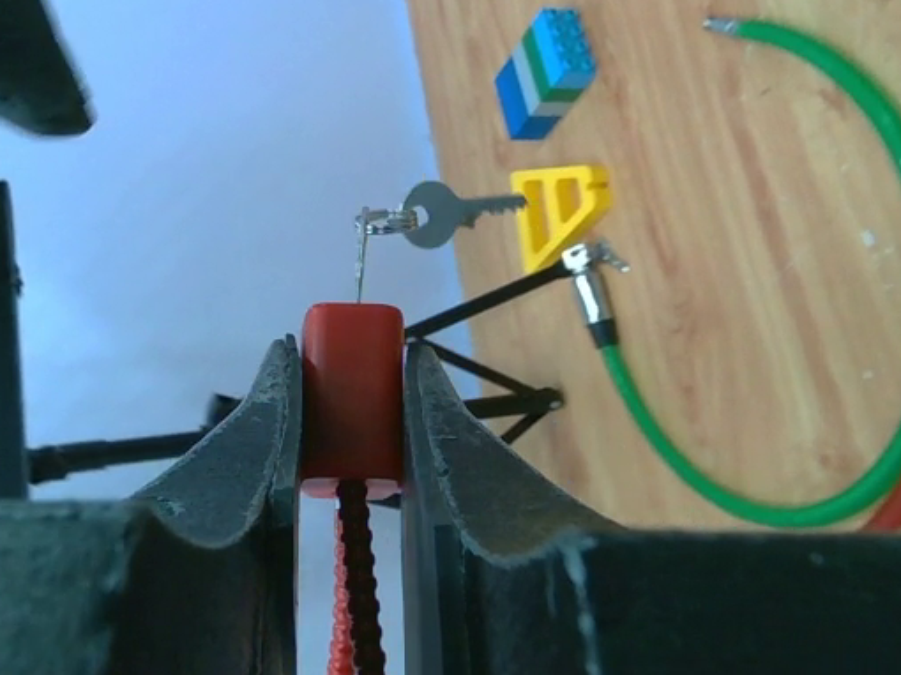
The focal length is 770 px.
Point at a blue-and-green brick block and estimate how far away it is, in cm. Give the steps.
Location: (545, 76)
Opposite edges: (507, 130), (582, 23)
Size in pixels = sqrt((582 - 507)**2 + (130 - 23)**2) = 131 px
True size ~ 10.7 cm
Depth = focal length * true size / size in pixels = 770 * 10.7 / 131 = 62.9 cm
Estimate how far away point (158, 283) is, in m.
0.808
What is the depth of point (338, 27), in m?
0.953
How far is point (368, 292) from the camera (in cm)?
86.2
